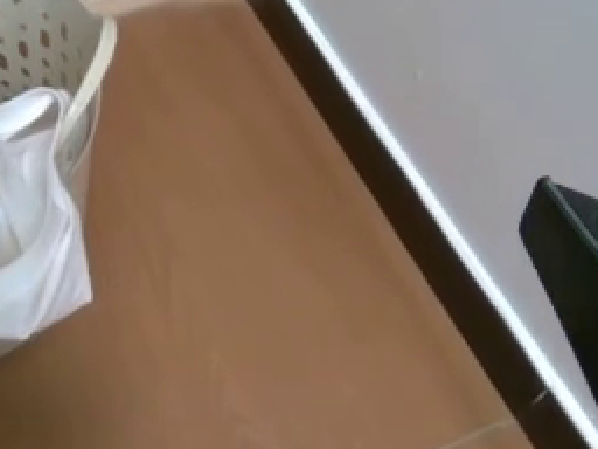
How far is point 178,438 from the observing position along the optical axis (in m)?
0.812

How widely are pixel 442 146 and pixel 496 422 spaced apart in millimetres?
316

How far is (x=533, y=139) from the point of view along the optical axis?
2.450 ft

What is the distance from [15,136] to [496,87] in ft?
1.506

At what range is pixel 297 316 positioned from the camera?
36.16 inches

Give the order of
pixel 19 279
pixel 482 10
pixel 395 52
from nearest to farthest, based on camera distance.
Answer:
1. pixel 19 279
2. pixel 482 10
3. pixel 395 52

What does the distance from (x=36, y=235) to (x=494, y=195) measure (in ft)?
1.593

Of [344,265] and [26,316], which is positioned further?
[344,265]

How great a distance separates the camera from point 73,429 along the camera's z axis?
2.615ft

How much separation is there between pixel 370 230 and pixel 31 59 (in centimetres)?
47.1

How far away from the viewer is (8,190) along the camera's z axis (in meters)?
0.544

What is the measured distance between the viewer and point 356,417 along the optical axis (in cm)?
86.2

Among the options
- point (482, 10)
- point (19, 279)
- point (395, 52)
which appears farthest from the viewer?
point (395, 52)

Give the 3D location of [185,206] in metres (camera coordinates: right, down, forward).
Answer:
(-0.150, -0.023, 0.986)

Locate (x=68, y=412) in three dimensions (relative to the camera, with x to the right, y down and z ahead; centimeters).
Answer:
(-25.3, 20.7, 80.6)

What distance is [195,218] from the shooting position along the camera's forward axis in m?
0.975

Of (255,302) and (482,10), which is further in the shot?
(255,302)

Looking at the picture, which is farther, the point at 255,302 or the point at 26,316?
the point at 255,302

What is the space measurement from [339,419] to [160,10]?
704 millimetres

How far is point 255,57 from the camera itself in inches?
45.67

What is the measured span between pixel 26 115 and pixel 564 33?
1.479 ft

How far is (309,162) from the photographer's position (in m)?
1.058

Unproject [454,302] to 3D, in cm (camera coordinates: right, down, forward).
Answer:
(18.0, 9.3, 93.6)
